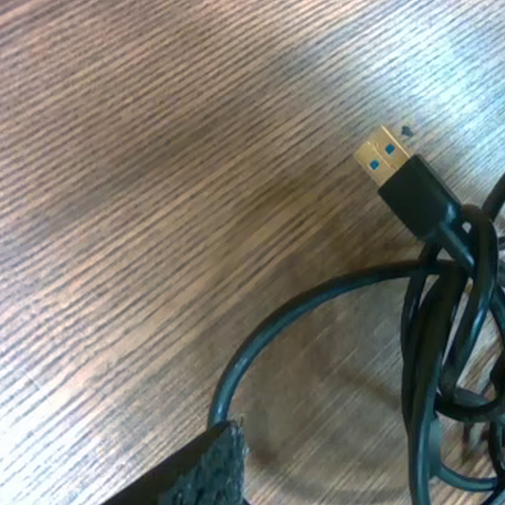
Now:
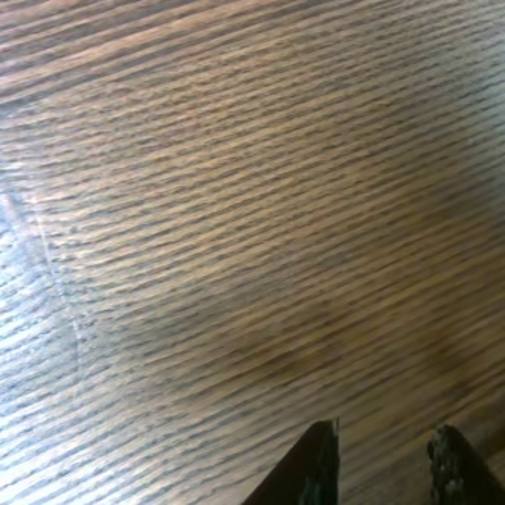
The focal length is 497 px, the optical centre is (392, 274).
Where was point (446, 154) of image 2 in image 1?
[194, 88]
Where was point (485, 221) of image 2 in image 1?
[241, 128]
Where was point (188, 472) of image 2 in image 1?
[73, 343]
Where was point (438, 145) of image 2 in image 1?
[186, 83]
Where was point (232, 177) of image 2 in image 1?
[38, 135]
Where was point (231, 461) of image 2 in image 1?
[103, 330]
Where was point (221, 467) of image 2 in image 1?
[97, 336]
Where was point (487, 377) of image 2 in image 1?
[283, 236]
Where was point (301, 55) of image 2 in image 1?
[60, 43]
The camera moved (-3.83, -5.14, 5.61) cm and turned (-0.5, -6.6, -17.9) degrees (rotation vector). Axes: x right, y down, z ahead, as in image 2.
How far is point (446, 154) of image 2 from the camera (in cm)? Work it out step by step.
Match in image 1: (194, 88)
Lens distortion: small
Without the rotation = (194, 88) rotated by (0.5, 6.6, 17.9) degrees = (321, 47)
Parallax in x = 321 − 446 = -125 px
Pixels from centre = 321 − 392 = -71 px
Depth = (focal length × move right − pixels from centre × move ahead) ÷ parallax = (497 × (-3.83) − (-71) × 5.61) ÷ (-125) = (-1903.51 − (-398.31)) ÷ (-125) = -1505.2 ÷ (-125) = 12.0 cm
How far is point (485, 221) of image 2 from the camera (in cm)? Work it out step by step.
Match in image 1: (241, 128)
Lens distortion: small
Without the rotation = (241, 128) rotated by (0.5, 6.6, 17.9) degrees = (352, 97)
Parallax in x = 352 − 485 = -133 px
Pixels from centre = 352 − 392 = -40 px
Depth = (focal length × move right − pixels from centre × move ahead) ÷ parallax = (497 × (-3.83) − (-40) × 5.61) ÷ (-133) = (-1903.51 − (-224.4)) ÷ (-133) = -1679.11 ÷ (-133) = 12.6 cm
